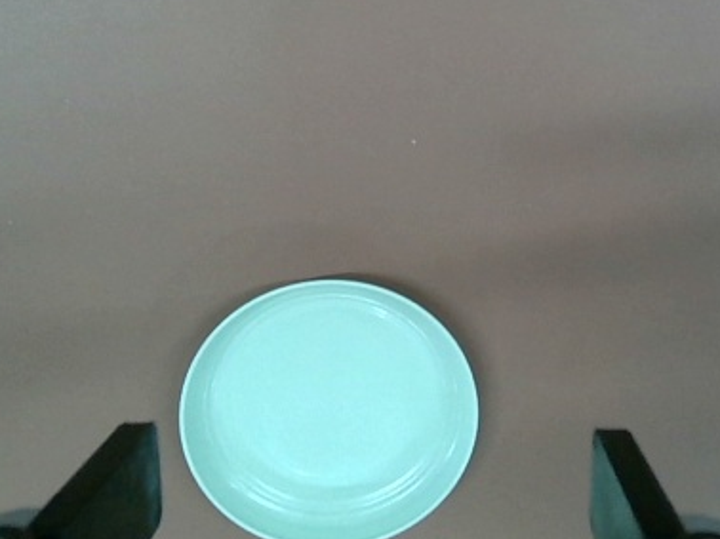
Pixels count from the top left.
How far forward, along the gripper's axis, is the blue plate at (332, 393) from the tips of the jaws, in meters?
0.333 m.

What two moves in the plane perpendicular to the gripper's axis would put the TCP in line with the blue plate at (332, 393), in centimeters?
5.4 cm to the left; 13.0 cm down.

